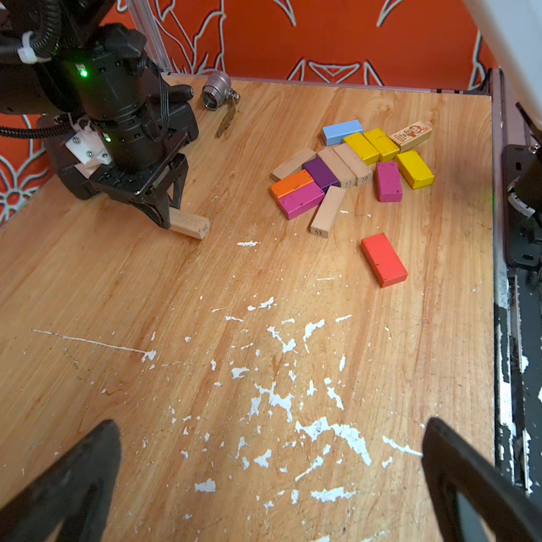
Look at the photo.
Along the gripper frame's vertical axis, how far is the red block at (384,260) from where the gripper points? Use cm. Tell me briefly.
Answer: Go 7.3 centimetres down.
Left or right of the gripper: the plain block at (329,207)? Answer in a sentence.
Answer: From the hand's current position, the plain block at (329,207) is to the right.
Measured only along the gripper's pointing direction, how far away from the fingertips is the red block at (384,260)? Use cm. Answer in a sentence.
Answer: For the fingertips to be even with the red block at (384,260), the arm must advance 25.8 centimetres.
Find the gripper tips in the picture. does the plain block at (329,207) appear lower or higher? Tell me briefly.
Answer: In the picture, the plain block at (329,207) appears higher than the gripper tips.
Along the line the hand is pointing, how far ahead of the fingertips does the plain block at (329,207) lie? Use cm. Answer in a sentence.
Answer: Only counting the approach direction, the plain block at (329,207) is forward of the fingertip plane by 33.8 centimetres.
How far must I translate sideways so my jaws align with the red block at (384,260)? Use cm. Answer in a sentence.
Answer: The lateral offset of the red block at (384,260) from the gripper fingertips is 13.4 centimetres right.
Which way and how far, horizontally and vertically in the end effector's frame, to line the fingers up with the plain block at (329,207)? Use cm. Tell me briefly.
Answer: Move 8.1 centimetres right and 3.8 centimetres down.
